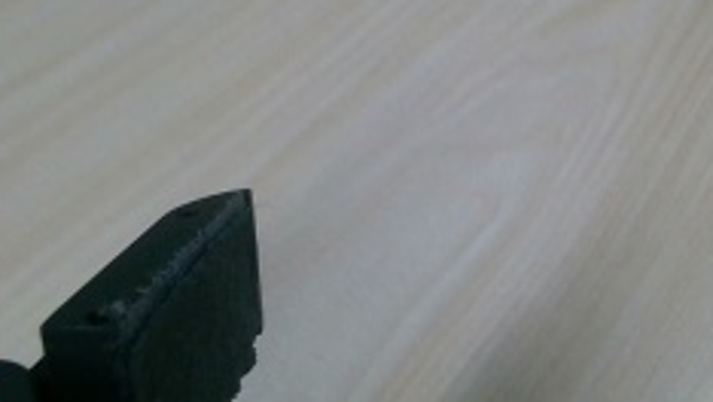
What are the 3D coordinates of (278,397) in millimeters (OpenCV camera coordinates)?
(-17, 46, 160)

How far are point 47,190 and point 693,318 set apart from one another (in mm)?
176

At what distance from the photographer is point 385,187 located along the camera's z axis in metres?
0.185

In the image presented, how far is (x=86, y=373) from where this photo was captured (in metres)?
0.069

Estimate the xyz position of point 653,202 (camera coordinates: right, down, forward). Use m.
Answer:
(0.083, 0.001, 0.174)

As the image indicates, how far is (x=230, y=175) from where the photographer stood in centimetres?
19.3

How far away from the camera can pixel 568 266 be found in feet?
0.550

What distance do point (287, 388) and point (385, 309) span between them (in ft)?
0.097

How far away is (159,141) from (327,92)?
0.050 metres

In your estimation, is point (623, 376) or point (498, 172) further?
point (498, 172)

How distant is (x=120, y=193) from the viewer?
19.3 centimetres

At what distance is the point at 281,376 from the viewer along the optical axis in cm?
16.2

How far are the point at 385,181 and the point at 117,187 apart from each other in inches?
2.91

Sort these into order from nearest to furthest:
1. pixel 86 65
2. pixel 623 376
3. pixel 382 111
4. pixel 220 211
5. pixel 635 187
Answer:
1. pixel 220 211
2. pixel 623 376
3. pixel 635 187
4. pixel 382 111
5. pixel 86 65

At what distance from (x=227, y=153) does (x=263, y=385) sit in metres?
0.069

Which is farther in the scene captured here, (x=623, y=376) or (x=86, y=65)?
(x=86, y=65)

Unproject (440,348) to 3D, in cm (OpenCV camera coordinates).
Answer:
(2.1, 3.6, 16.1)

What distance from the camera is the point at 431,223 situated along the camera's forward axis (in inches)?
7.00

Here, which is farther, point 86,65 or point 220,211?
point 86,65

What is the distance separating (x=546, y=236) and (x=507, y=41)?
7.1 cm

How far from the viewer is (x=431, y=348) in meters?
0.161

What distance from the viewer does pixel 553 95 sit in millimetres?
195

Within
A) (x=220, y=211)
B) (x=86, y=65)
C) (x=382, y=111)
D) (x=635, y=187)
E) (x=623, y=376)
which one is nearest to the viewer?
(x=220, y=211)
